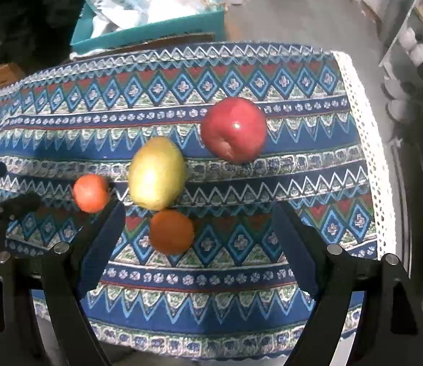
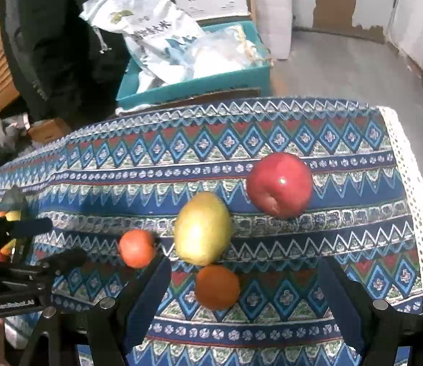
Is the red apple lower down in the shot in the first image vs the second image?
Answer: no
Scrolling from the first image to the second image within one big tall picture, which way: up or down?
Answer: up
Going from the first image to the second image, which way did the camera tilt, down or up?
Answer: up
